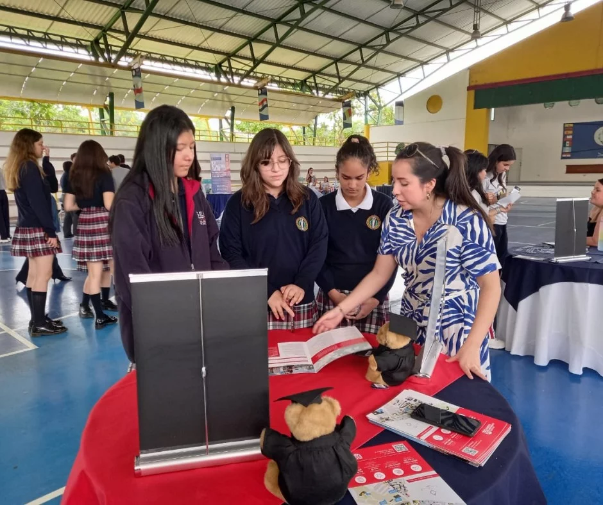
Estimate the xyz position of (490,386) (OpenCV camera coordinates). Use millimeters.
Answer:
(495, 352, 1127)

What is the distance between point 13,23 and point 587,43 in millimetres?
16625

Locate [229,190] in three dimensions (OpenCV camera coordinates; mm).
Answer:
(-1413, -1212, 8414)

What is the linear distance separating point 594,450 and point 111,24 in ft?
44.4

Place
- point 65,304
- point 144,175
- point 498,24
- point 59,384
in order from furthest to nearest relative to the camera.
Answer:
point 498,24 → point 65,304 → point 59,384 → point 144,175

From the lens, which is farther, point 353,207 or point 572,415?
point 572,415

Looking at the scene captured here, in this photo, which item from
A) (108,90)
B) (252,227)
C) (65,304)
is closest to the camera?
(252,227)

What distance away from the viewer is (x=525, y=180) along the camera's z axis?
19141 millimetres

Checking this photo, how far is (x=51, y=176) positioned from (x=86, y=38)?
879cm

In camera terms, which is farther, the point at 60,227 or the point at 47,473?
the point at 60,227

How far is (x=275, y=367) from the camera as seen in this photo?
1.20 meters

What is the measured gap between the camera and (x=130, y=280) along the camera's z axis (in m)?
0.73

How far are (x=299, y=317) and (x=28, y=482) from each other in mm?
1404

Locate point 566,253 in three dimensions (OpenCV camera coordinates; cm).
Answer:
(181, 1, 293)

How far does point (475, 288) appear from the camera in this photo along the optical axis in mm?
1495

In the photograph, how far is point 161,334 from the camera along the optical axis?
0.77 meters

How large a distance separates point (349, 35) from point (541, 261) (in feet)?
48.1

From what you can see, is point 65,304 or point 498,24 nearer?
point 65,304

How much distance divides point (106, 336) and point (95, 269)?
0.59 metres

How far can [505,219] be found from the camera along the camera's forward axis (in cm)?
407

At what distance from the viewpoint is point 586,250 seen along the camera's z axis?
2.98m

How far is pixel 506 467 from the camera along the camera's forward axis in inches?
31.5

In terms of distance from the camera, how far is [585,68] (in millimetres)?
13734
